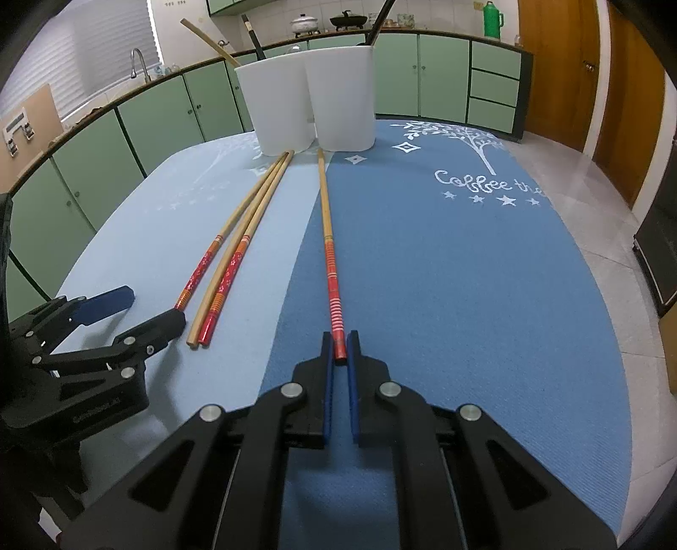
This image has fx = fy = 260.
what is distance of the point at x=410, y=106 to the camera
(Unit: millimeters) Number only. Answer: 1586
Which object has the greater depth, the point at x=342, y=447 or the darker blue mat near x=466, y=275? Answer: darker blue mat near x=466, y=275
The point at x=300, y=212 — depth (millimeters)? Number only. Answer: 200
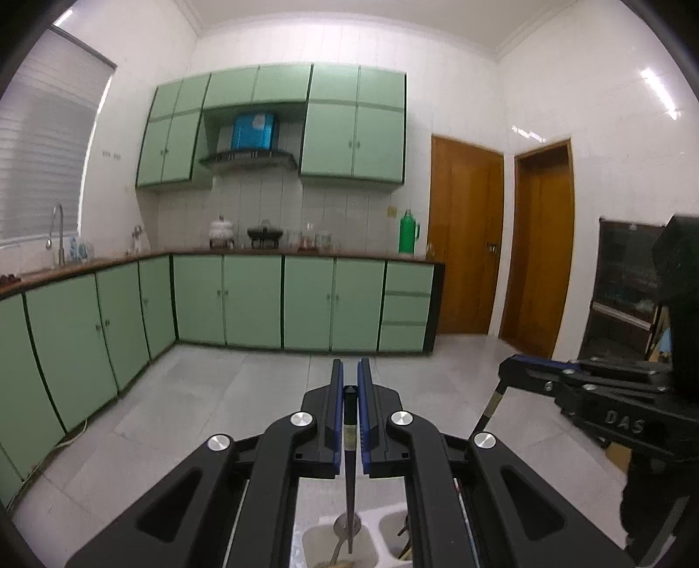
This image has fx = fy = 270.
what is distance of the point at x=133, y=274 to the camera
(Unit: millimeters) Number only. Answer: 1268
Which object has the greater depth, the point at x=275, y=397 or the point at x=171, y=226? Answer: point at x=171, y=226
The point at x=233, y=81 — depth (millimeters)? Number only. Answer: 1509
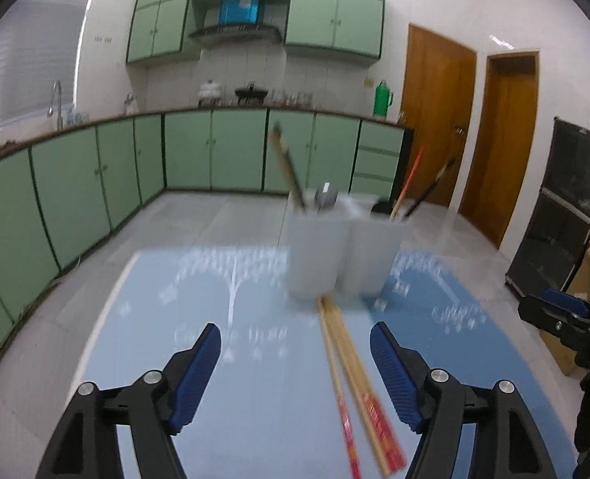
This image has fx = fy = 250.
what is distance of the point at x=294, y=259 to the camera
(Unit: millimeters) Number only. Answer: 302
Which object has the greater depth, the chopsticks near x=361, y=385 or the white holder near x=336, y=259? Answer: white holder
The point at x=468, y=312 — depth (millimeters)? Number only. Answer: 317
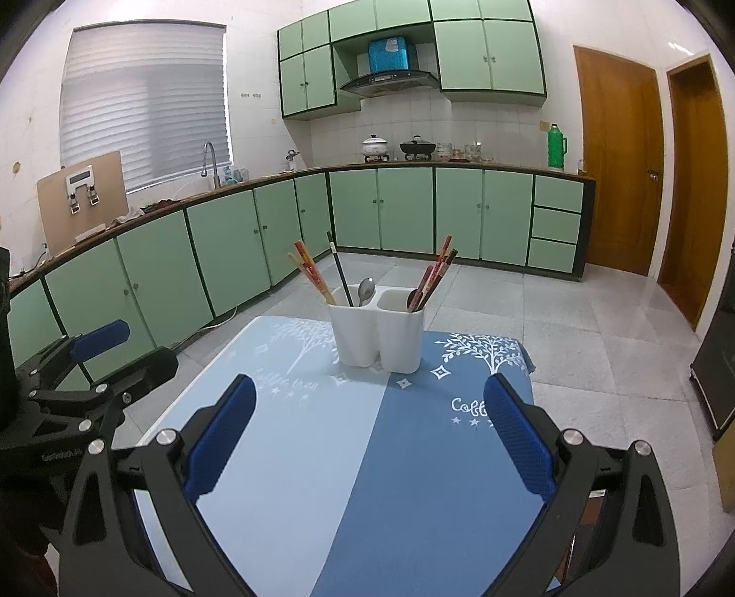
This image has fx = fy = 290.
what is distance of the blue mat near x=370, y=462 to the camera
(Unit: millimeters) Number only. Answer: 316
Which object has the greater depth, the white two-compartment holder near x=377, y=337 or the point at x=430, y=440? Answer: white two-compartment holder near x=377, y=337
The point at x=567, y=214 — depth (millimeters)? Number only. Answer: 1564
